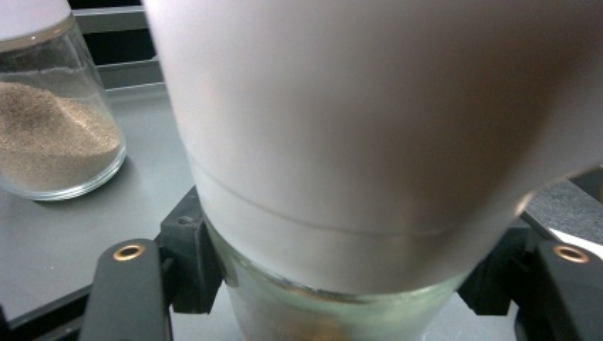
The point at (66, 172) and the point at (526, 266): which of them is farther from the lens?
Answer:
The point at (66, 172) is the farther one.
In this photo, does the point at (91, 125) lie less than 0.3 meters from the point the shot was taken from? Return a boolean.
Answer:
True
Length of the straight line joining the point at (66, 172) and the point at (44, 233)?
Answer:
Around 0.034 meters.
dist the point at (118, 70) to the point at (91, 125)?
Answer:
Around 0.156 meters.
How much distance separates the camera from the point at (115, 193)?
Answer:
It's about 0.191 meters away.
